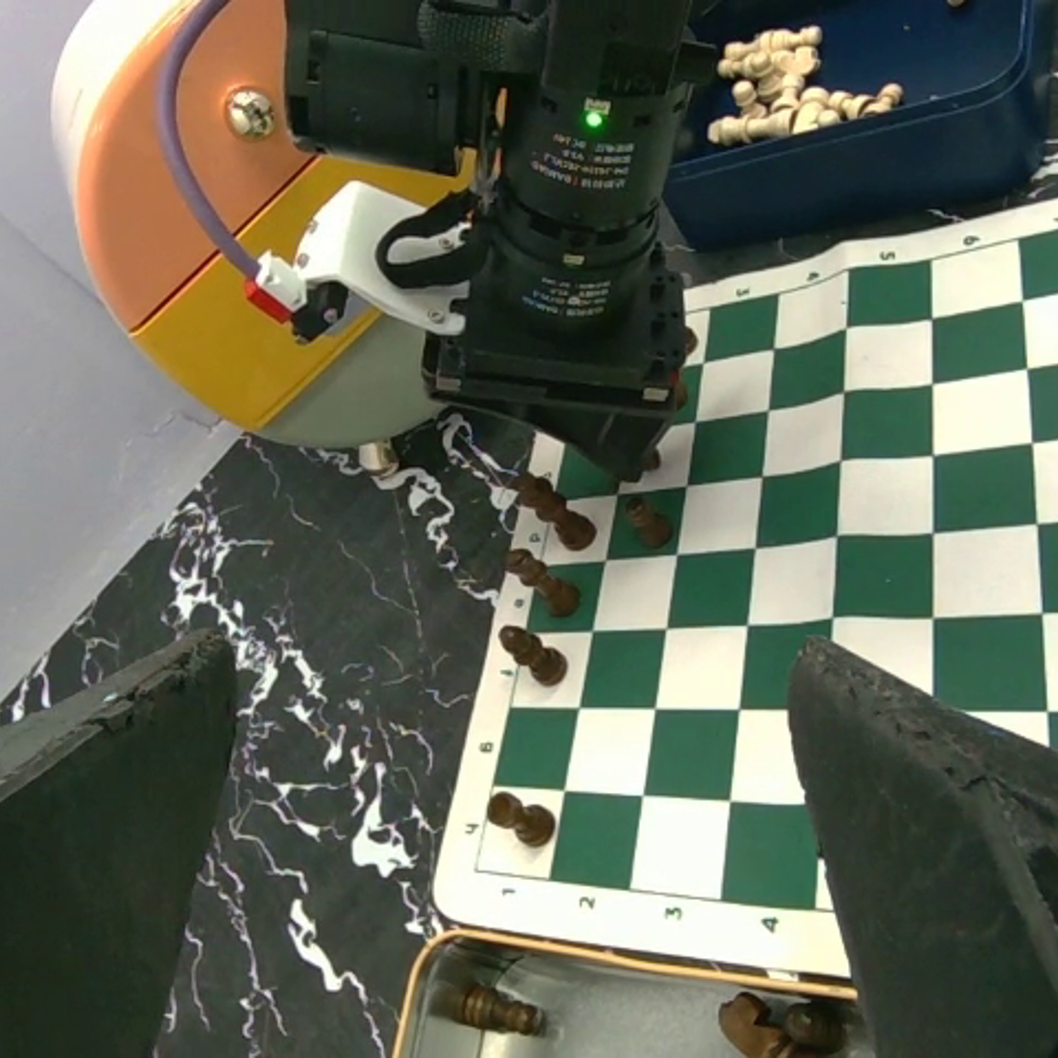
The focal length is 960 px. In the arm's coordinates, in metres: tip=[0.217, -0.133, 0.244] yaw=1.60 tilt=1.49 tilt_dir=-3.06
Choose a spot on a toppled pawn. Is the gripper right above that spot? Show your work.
Toppled pawn: pixel (532, 651)
Where the gripper would land: (861, 934)
Offset right in the image ≈ -0.113 m
Offset up in the image ≈ 0.125 m
Image right, in the arm's axes = (cos(yaw), sin(yaw)) = (cos(1.60), sin(1.60)) = (-0.029, 1.000)
Image up, in the arm's axes = (-sin(yaw), cos(yaw)) = (-1.000, -0.029)
Move = offset right × image right + offset up × image up = -0.113 × (-0.029, 1.000) + 0.125 × (-1.000, -0.029) = (-0.122, -0.117) m
Target = tip + move = (0.217, -0.133) + (-0.122, -0.117) = (0.095, -0.250) m
Length of the move = √((-0.122)² + (-0.117)²) = 0.169 m
Lined up (within 0.02 m)? 0.169 ≥ 0.02, so no
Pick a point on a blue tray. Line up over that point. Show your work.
Blue tray: pixel (948, 153)
Where the gripper would land: (861, 934)
Offset right in the image ≈ 0.109 m
Offset up in the image ≈ 0.317 m
Image right, in the arm's axes = (cos(yaw), sin(yaw)) = (cos(1.60), sin(1.60)) = (-0.029, 1.000)
Image up, in the arm's axes = (-sin(yaw), cos(yaw)) = (-1.000, -0.029)
Move = offset right × image right + offset up × image up = 0.109 × (-0.029, 1.000) + 0.317 × (-1.000, -0.029) = (-0.320, 0.100) m
Target = tip + move = (0.217, -0.133) + (-0.320, 0.100) = (-0.103, -0.033) m
Length of the move = √((-0.320)² + 0.100²) = 0.335 m
Lined up already (within 0.02 m)? 0.335 ≥ 0.02, so no
